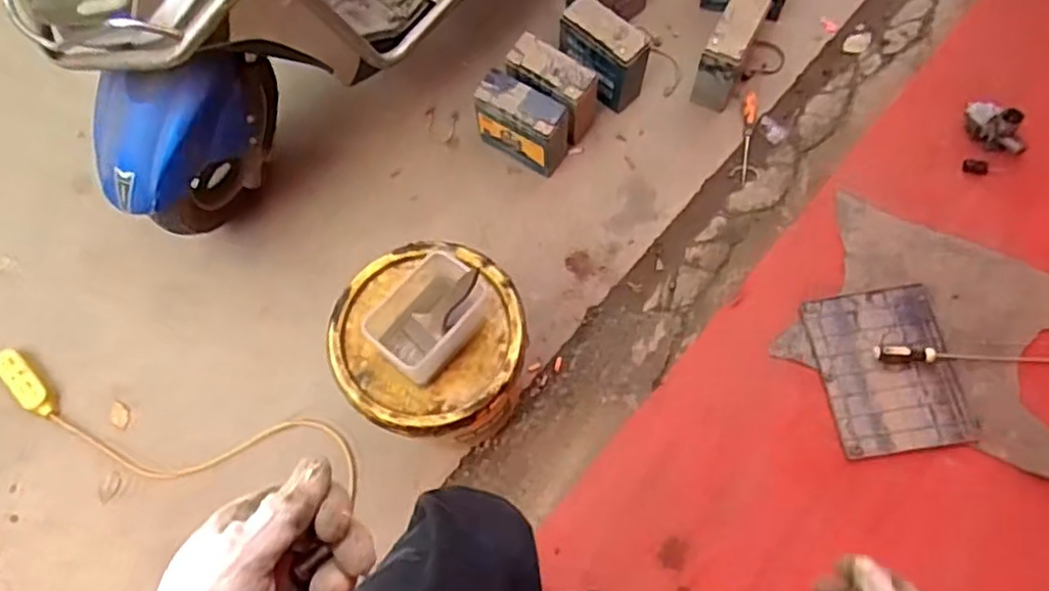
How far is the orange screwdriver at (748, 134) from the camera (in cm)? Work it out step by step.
Edge pixels: (748, 91), (744, 184)
Actual span across the line of sight ≈ 20.3 cm
Span in the image = √((748 − 744)² + (184 − 91)²) = 93 px
Focal length ≈ 710 px
Distance = focal length × actual span ÷ span in the image = 710 × 20.3 ÷ 93 = 155.0 cm
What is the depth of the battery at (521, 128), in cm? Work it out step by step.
Edge pixels: (473, 94), (568, 149)
Actual span across the line of sight ≈ 22.6 cm
Span in the image = √((568 − 473)² + (149 − 94)²) = 110 px
Distance = focal length × actual span ÷ span in the image = 710 × 22.6 ÷ 110 = 145.9 cm
